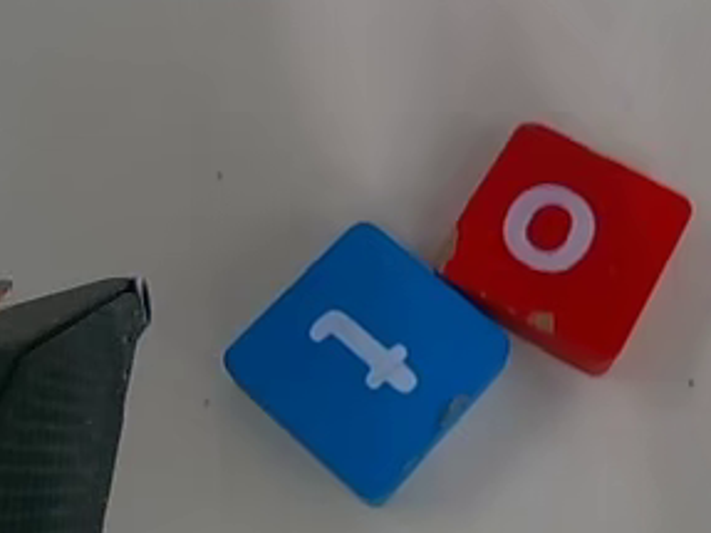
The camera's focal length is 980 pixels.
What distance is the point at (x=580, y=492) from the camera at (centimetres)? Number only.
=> 16.0
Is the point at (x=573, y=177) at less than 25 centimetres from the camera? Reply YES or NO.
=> YES
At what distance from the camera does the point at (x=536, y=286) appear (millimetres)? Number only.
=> 154
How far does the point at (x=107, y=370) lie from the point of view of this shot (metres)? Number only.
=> 0.099
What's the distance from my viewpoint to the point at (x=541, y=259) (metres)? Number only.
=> 0.155
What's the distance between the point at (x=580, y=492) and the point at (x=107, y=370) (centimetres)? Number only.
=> 9.0
